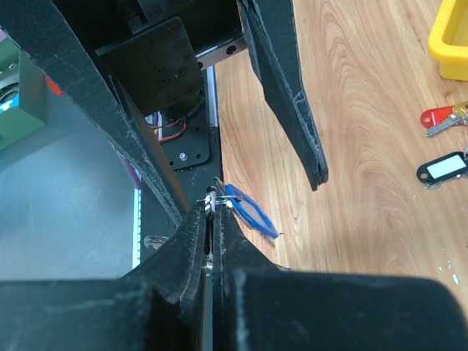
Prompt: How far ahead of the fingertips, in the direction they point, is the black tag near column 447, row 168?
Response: Around 0.141 m

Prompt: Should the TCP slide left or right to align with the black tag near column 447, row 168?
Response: Right

